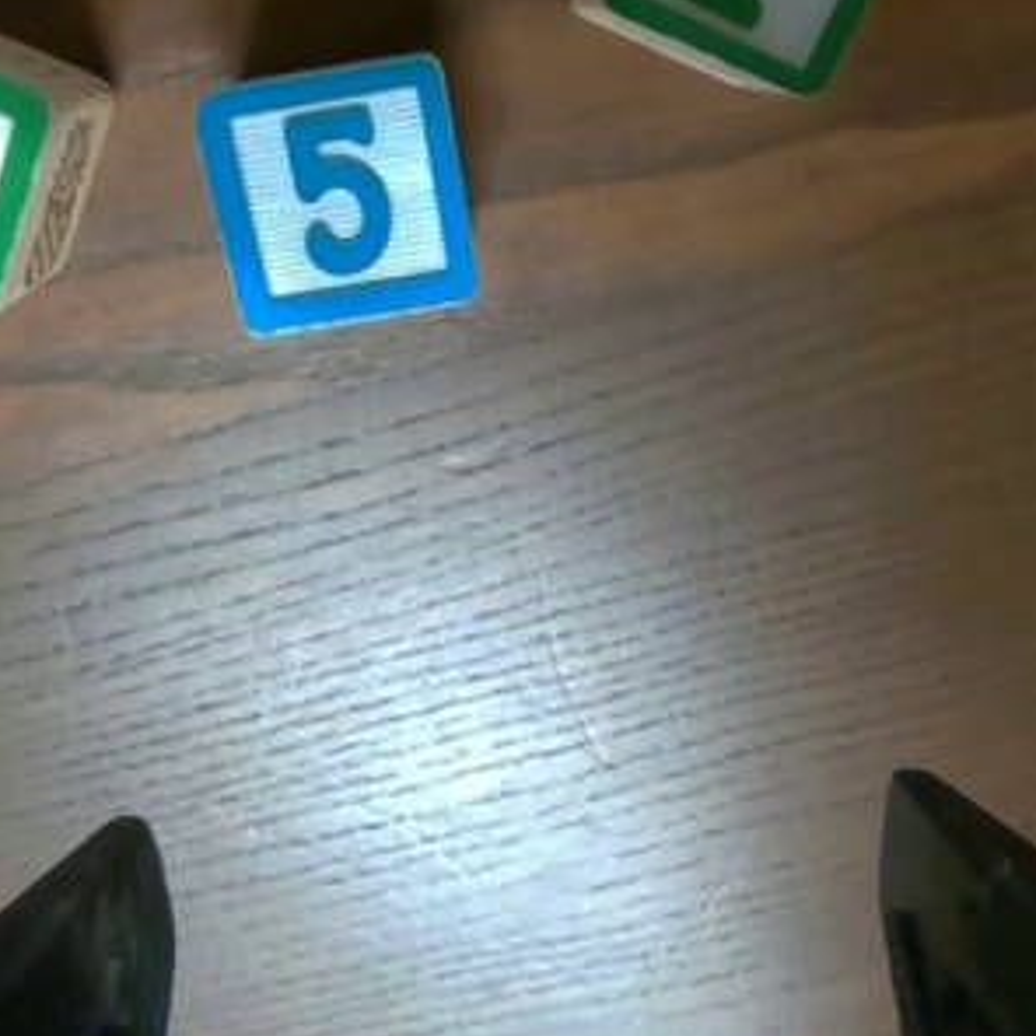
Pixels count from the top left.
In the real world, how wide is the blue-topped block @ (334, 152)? Roughly 3.0 centimeters.
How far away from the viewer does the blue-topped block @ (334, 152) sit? Roughly 13.5 centimeters from the viewpoint.
